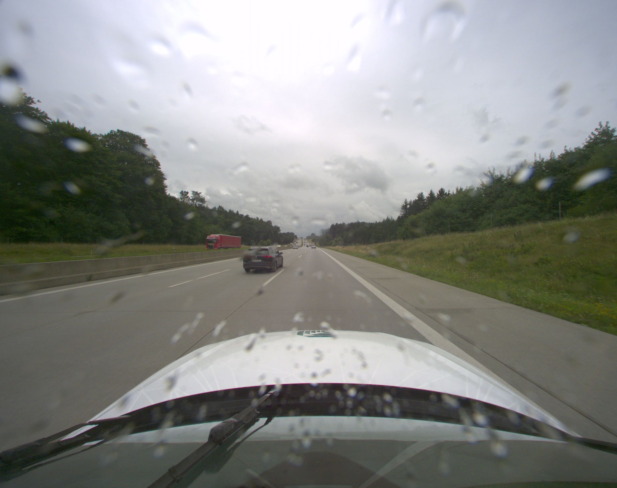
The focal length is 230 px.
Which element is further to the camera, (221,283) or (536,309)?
(221,283)

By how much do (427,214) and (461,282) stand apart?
137 feet

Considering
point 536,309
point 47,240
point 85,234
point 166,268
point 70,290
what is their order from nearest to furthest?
1. point 536,309
2. point 70,290
3. point 166,268
4. point 47,240
5. point 85,234

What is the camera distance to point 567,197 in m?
25.1

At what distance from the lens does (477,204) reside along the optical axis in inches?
1364

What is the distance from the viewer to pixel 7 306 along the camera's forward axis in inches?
237

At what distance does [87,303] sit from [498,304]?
34.9 ft

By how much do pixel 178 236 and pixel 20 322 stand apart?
7418 cm

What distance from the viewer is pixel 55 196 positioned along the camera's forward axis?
39617 millimetres

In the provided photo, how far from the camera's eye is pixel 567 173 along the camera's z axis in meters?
24.9

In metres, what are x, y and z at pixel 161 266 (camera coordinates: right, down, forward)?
(-10.24, 1.61, 15.61)

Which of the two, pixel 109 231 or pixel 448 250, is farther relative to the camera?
pixel 109 231

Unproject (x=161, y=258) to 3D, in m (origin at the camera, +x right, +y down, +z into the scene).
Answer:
(-10.30, 1.04, 15.71)

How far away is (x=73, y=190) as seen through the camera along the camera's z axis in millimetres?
46976

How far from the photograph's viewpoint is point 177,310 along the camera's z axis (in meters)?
5.49

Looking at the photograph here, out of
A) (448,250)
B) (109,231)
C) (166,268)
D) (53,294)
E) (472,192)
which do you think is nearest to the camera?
(53,294)

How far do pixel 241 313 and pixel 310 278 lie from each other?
519 centimetres

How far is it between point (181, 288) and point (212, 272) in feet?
17.5

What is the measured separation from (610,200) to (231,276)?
28.7 meters

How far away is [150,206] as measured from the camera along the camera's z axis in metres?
55.4

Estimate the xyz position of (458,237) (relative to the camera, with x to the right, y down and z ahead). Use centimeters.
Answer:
(1349, -43, 2135)

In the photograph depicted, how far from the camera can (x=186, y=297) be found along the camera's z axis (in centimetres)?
688
